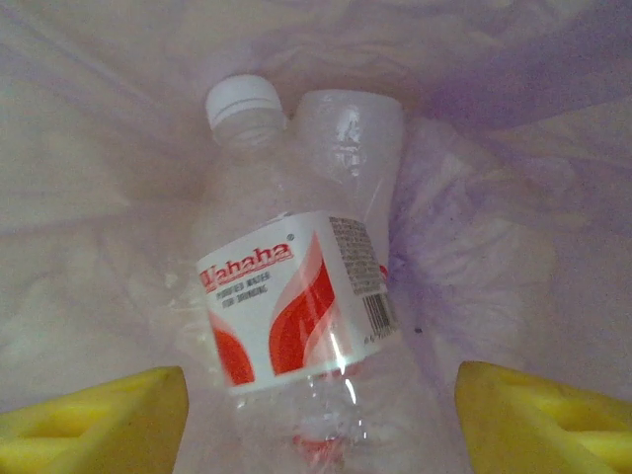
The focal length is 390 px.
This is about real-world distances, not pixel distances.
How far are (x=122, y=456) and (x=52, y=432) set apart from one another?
15 millimetres

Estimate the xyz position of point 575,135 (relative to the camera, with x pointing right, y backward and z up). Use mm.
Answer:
(144, -213, 57)

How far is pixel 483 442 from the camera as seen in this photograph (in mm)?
80

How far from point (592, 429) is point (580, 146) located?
19.4 centimetres

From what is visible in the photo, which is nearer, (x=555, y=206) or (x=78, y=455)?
(x=78, y=455)

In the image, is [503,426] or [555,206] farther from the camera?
[555,206]

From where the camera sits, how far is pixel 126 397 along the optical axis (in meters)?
0.073

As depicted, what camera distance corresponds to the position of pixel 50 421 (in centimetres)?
6.9

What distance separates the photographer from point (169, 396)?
0.276 feet

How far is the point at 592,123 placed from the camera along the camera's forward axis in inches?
8.29

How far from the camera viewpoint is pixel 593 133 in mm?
211

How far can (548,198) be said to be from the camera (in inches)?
8.61

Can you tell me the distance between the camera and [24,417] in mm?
67

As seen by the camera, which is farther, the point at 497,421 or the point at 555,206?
the point at 555,206

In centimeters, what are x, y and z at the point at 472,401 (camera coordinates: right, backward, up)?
(3.4, -8.5, -3.6)

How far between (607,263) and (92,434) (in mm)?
256

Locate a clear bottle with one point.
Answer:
(287, 307)
